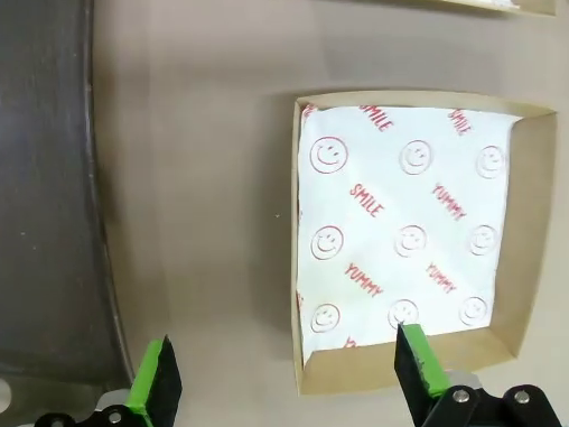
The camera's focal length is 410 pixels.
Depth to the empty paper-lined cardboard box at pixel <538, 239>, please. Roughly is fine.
about 19cm
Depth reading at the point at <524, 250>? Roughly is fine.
about 20cm
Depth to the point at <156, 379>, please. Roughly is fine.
about 11cm
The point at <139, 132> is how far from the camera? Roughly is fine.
about 18cm
